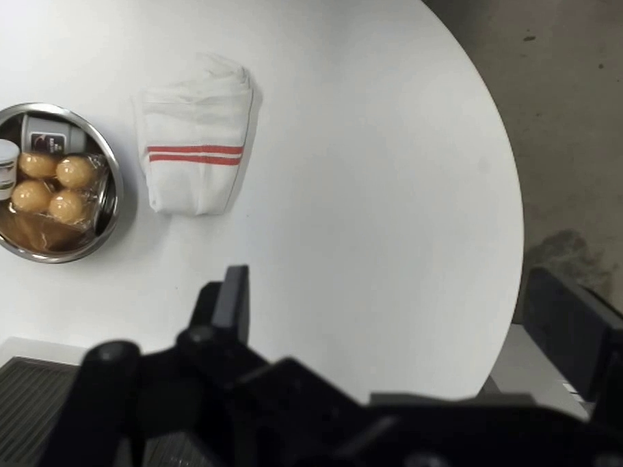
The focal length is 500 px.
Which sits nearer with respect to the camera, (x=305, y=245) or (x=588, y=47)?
(x=305, y=245)

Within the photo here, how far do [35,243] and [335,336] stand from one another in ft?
1.503

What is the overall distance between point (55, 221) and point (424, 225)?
0.524 m

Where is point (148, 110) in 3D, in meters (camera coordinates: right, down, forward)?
(-0.221, -0.167, 0.673)

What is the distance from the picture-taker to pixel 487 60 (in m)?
1.529

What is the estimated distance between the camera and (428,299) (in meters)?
0.779

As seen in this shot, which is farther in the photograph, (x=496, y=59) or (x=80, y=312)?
(x=496, y=59)

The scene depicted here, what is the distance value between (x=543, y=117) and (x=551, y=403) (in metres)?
0.915

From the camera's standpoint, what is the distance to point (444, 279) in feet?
2.537

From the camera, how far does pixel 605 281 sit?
68.62 inches

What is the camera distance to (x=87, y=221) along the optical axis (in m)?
0.675

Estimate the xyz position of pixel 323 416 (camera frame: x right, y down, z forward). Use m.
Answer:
(0.002, 0.031, 0.085)

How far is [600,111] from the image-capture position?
1.573 m

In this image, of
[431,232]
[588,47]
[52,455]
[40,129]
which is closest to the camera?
[52,455]

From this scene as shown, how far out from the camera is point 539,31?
1.504 metres

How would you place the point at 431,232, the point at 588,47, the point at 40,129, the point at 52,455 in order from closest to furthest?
the point at 52,455, the point at 40,129, the point at 431,232, the point at 588,47

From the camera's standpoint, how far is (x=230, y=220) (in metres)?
0.749

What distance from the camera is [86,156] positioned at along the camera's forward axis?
656 millimetres

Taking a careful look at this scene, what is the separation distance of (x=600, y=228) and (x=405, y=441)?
1861 millimetres

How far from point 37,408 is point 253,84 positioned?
1.649 ft

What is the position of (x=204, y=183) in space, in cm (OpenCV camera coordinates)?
(-14.9, -6.9, 69.0)

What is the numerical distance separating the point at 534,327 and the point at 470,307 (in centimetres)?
65.4
